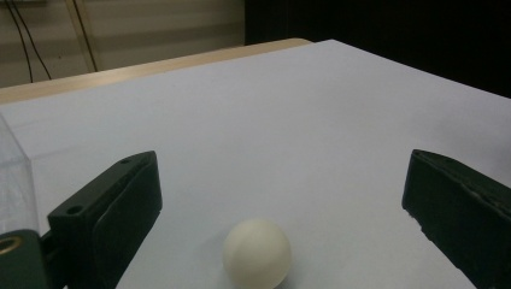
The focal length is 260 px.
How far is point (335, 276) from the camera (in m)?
0.167
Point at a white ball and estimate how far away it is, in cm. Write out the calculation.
Location: (256, 245)
Opposite edges: (223, 254), (291, 254)
Size in pixels = 291 − 223 = 68 px
Real size ≈ 3.8 cm
Depth = focal length × real size / size in pixels = 260 × 3.8 / 68 = 14.5 cm
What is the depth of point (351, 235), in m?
0.192
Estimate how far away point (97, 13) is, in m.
1.201
